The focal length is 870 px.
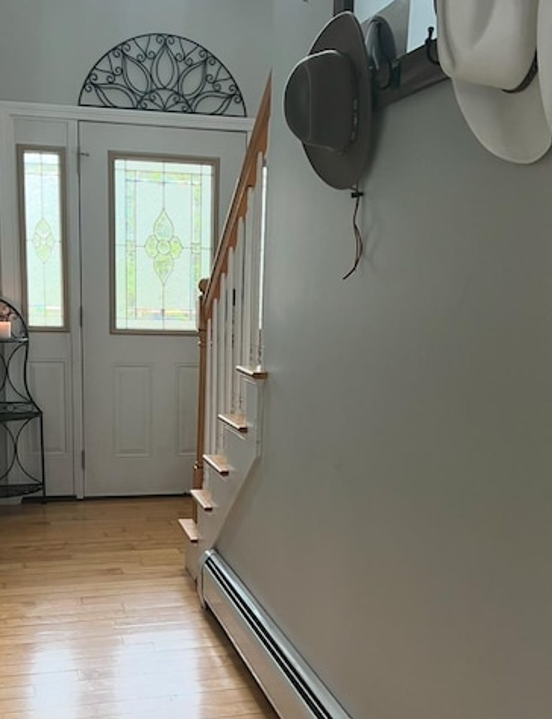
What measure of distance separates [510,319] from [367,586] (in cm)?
82

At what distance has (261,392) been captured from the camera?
9.33 feet

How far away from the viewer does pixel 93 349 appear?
5074 millimetres

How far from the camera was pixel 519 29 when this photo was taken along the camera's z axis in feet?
4.16

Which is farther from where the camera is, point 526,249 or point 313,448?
point 313,448

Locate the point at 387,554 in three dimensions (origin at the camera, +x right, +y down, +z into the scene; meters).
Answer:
(0.25, 0.43, 1.88)

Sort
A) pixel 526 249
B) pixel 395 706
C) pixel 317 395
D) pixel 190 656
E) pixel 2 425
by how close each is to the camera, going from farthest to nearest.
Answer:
pixel 2 425 → pixel 190 656 → pixel 317 395 → pixel 395 706 → pixel 526 249

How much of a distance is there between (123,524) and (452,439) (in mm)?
3350

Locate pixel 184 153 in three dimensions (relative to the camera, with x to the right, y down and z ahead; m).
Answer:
(-0.53, -1.16, 5.10)

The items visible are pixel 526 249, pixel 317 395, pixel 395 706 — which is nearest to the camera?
pixel 526 249

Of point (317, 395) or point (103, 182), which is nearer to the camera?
point (317, 395)

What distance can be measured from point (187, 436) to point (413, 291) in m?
3.59

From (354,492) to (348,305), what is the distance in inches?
18.1

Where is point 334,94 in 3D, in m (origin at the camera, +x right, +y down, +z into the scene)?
(0.13, -0.59, 2.05)

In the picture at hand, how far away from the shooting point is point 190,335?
5213mm

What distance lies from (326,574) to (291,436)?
475 mm

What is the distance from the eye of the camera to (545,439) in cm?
132

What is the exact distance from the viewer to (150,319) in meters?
5.16

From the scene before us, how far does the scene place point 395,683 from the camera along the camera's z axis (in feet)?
5.95

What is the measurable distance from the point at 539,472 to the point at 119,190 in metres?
4.09

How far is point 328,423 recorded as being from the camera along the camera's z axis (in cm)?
227

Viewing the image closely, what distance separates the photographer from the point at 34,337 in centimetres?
497

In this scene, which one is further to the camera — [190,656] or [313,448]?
[190,656]
